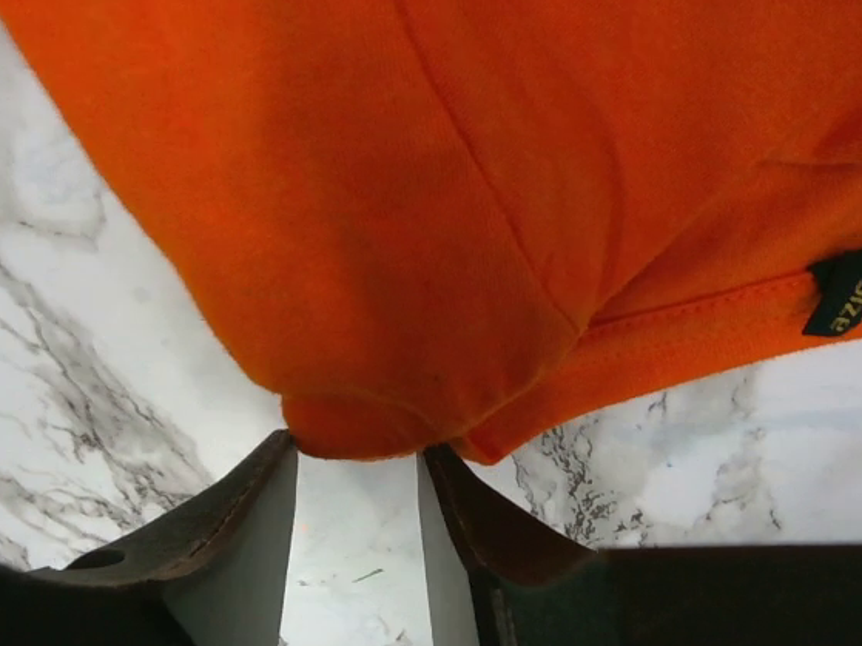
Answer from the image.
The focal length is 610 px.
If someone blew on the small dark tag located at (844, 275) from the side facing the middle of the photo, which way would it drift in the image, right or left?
right

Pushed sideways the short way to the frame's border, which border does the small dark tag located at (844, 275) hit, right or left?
right

